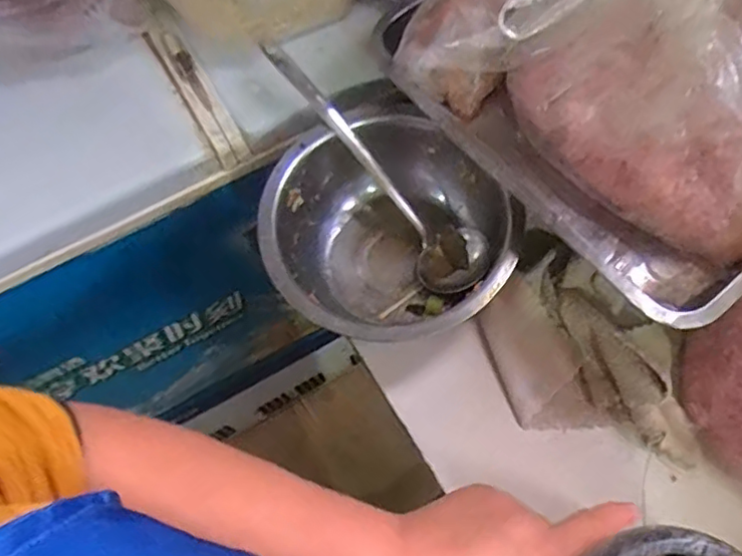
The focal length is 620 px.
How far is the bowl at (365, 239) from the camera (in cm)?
57.1
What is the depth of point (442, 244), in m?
0.54
